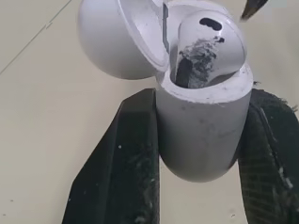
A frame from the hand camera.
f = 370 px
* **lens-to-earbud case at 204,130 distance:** 0.07 meters
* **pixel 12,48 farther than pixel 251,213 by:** 0.31 meters
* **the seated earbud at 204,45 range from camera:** 0.07 meters
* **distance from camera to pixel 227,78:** 0.07 meters
